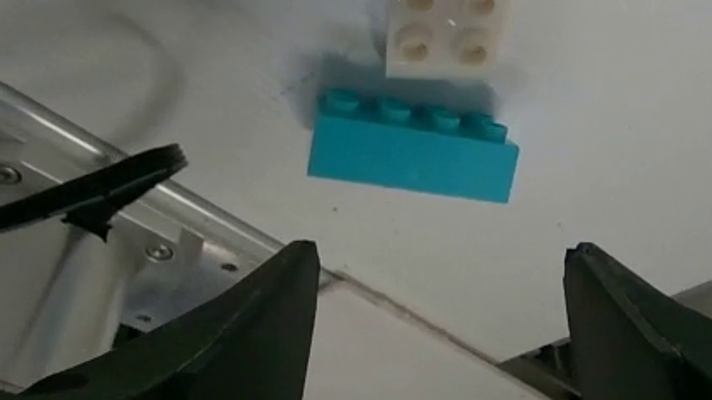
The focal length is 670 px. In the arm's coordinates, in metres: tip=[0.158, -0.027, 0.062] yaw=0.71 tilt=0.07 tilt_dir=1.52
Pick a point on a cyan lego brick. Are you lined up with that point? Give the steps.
Cyan lego brick: at (373, 139)
Going straight down, the gripper lands at: (429, 75)
Gap right in the picture ≈ -0.016 m
Gap up in the picture ≈ -0.018 m
Picture right, in the arm's axes = (cos(yaw), sin(yaw)) = (cos(0.71), sin(0.71)) = (0.758, 0.652)
Picture up, in the arm's axes = (-sin(yaw), cos(yaw)) = (-0.652, 0.758)
Move = gap right * picture right + gap up * picture up = -0.016 * (0.758, 0.652) + (-0.018) * (-0.652, 0.758) = (0.000, -0.024) m
Target = tip + move = (0.158, -0.027) + (0.000, -0.024) = (0.158, -0.051) m
Length of the move = sqrt(0.000^2 + (-0.024)^2) = 0.024 m
Lined up (within 0.02 m)? 0.024 >= 0.02, so no
